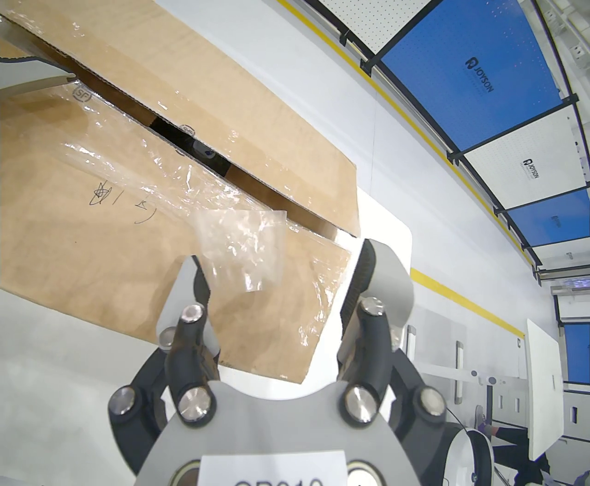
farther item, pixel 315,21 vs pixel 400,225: pixel 315,21
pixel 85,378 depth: 0.24 metres
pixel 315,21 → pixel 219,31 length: 0.95 metres
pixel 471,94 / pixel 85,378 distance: 2.81 metres
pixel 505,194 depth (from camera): 2.59 metres
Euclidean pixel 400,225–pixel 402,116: 2.04 metres
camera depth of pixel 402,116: 2.03 metres
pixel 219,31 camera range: 1.14 metres
